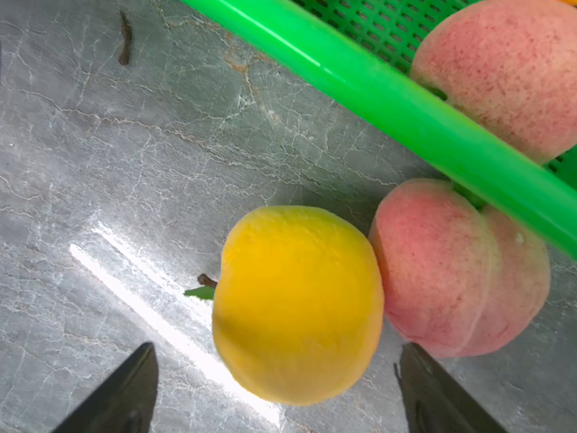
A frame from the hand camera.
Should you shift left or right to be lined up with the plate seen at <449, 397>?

I don't see any plate in this image.

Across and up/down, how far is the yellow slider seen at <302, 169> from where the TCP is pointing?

This image doesn't seem to have a yellow slider in it.

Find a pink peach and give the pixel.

<456, 283>

